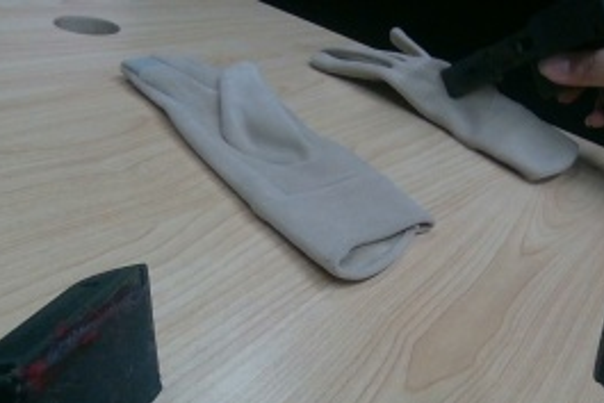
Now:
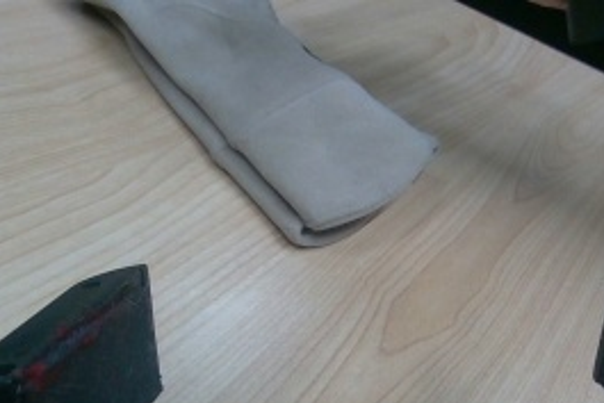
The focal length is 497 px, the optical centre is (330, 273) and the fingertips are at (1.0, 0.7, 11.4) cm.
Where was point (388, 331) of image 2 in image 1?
[412, 370]
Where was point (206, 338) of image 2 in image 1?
[246, 374]
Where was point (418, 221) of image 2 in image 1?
[433, 273]
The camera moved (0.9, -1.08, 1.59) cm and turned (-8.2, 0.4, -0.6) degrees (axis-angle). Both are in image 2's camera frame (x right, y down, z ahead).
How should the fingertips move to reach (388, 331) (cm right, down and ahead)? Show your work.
In image 1: (412, 370)
Lens distortion: small
Without the rotation = (412, 370) rotated by (8.2, -0.4, 0.6) degrees = (406, 298)
Parallax in y = 298 - 331 = -33 px
Pixels from centre = 298 - 273 = 25 px
Depth = (focal length × move down - pixels from centre × move ahead) / parallax = (497 × (-1.08) - 25 × 1.59) / (-33) = (-536.76 - 39.75) / (-33) = -576.51 / (-33) = 17.5 cm
Right of the camera = (x - centre x) × depth / focal length = (388 - 330) × 17.5 / 497 = 2.0 cm
Down from the camera = (y - centre y) × depth / focal length = (331 - 273) × 17.5 / 497 = 2.0 cm
Offset = (right, down, depth) - fingertips = (2.0, 2.0, 17.5) - (1.0, 0.7, 11.4) = (1.0, 1.3, 6.1) cm
Is that point where the fingertips would close? no
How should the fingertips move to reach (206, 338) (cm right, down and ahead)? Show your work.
In image 1: (246, 374)
Lens distortion: small
Without the rotation = (246, 374) rotated by (8.2, -0.4, 0.6) degrees = (243, 301)
Parallax in x = 243 - 206 = 37 px
Pixels from centre = 243 - 330 = -87 px
Depth = (focal length × move right - pixels from centre × move ahead) / parallax = (497 × 0.9 - (-87) × 1.59) / 37 = (447.3 - (-138.33)) / 37 = 585.63 / 37 = 15.8 cm
Right of the camera = (x - centre x) × depth / focal length = (206 - 330) × 15.8 / 497 = -3.9 cm
Down from the camera = (y - centre y) × depth / focal length = (338 - 273) × 15.8 / 497 = 2.1 cm
Offset = (right, down, depth) - fingertips = (-3.9, 2.1, 15.8) - (1.0, 0.7, 11.4) = (-4.9, 1.4, 4.4) cm
Is that point where the fingertips would close? no
